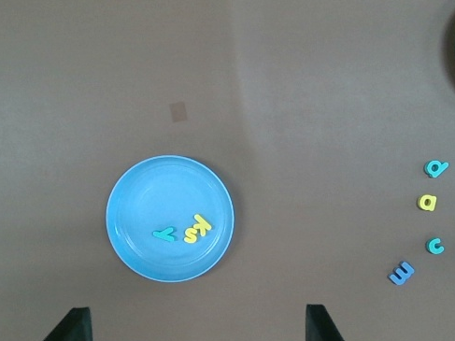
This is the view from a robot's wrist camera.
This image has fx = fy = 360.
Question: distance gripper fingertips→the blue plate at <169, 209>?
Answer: 41.9 centimeters.

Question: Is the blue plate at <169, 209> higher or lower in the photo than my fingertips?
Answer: Higher.

